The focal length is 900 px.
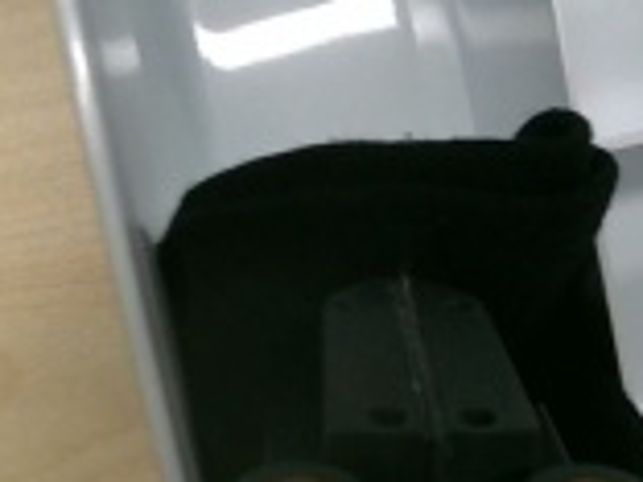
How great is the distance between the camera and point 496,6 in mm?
149

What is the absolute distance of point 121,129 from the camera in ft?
0.346

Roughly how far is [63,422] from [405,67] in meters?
0.097

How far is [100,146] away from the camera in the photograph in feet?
0.320

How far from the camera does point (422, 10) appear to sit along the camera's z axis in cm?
17.6

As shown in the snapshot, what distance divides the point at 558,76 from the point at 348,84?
0.056 m

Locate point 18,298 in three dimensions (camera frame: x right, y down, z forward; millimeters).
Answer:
(-60, 11, 174)

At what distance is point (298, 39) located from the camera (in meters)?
0.174

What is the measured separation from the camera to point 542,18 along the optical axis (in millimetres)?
128

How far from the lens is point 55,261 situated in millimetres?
174

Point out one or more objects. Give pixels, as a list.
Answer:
- black cloth [397,257]

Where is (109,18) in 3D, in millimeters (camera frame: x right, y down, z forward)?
(-26, -27, 111)

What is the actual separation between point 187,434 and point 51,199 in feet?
0.303

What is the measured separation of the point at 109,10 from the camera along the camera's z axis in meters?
0.112
